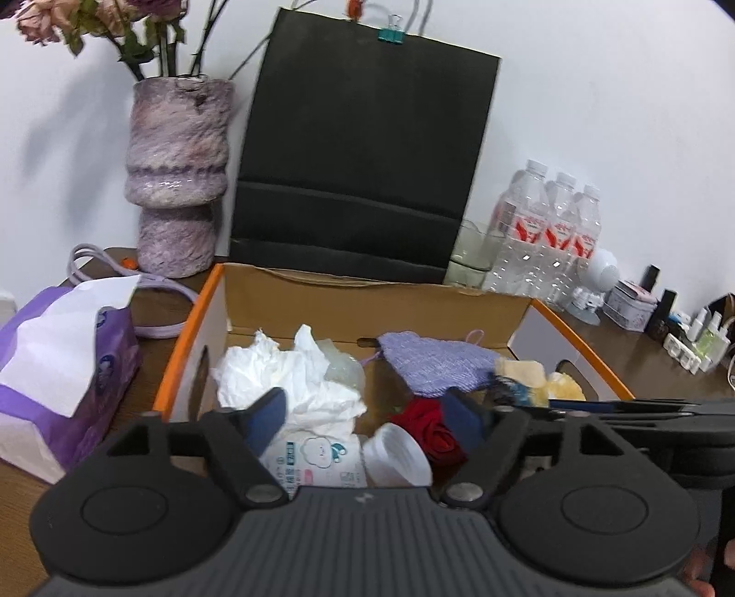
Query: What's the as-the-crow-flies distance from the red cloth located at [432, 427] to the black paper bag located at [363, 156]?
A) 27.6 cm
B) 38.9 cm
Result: A
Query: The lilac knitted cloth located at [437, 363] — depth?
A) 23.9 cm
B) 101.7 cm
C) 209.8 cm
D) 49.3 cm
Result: A
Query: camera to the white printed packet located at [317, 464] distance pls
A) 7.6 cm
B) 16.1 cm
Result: B
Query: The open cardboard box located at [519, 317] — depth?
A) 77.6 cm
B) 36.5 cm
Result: B
